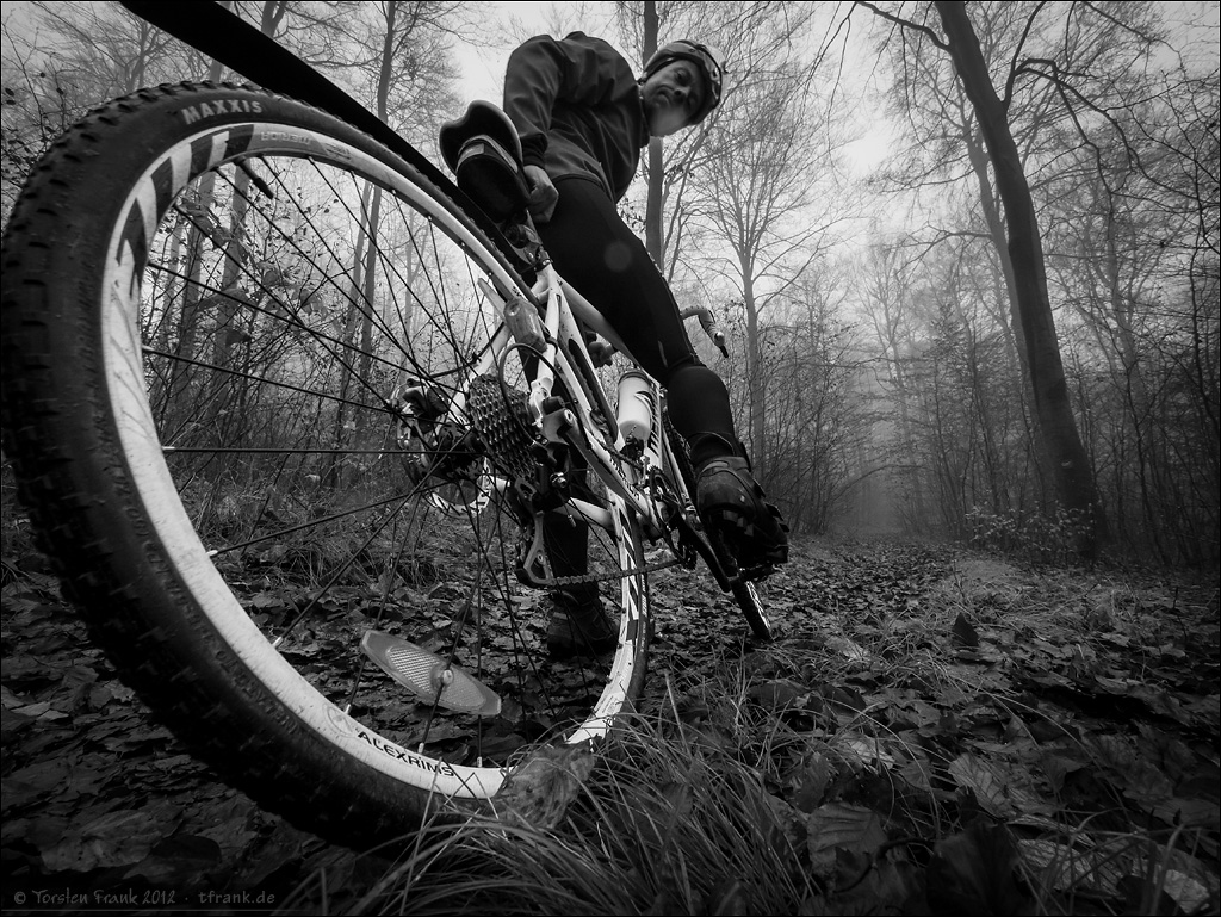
- what depth is the cyclist @ (620, 276) at
Use millimetres. Tell me briefly.
- That's 1352 mm.
- what depth is the black cycling tights @ (645, 336) at
Use millimetres. Tell me briefly.
- That's 1406 mm.
- what depth is the cycling helmet @ (701, 61) at
Use millimetres. Tell me briefly.
- That's 1766 mm.
- what depth is pixel (503, 153) at
Use millimetres. Tell me briefly.
- That's 1052 mm.
- what depth is the cycling shoe @ (742, 512) at
Use millimetres. Tell me briefly.
- That's 1148 mm.
- what depth is pixel (136, 586) at
Use millimetres. Tell me briefly.
- That's 524 mm.
